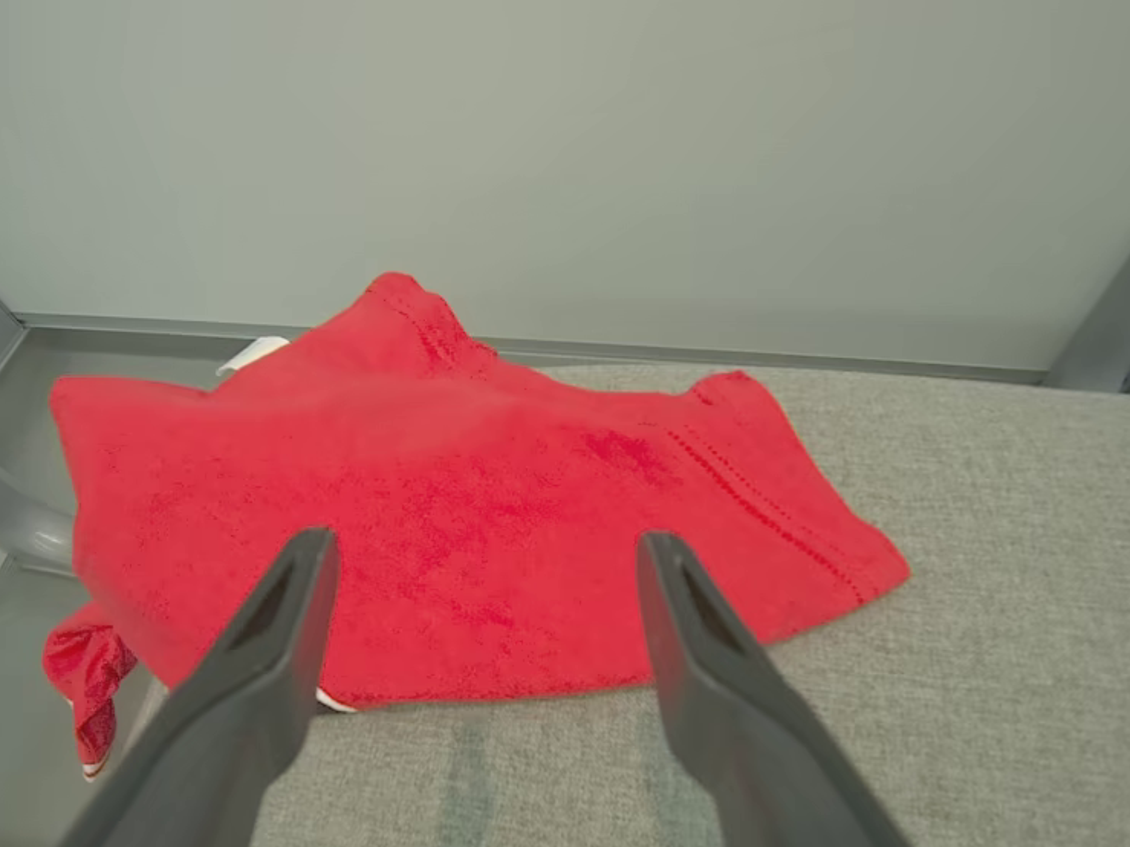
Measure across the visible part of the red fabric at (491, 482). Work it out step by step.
Physical span ≈ 21.7 cm
Endpoints: (78, 511), (810, 461)
Span in the image = √((810 - 78)² + (511 - 461)²) = 734 px
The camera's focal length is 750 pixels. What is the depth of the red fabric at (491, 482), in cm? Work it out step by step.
Distance from the camera = focal length × physical span / span in the image = 750 × 21.7 / 734 = 22.2 cm
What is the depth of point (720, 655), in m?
0.083
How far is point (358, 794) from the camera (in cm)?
19.2
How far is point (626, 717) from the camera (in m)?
0.188
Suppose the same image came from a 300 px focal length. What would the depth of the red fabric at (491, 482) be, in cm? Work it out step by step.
Distance from the camera = focal length × physical span / span in the image = 300 × 21.7 / 734 = 8.9 cm
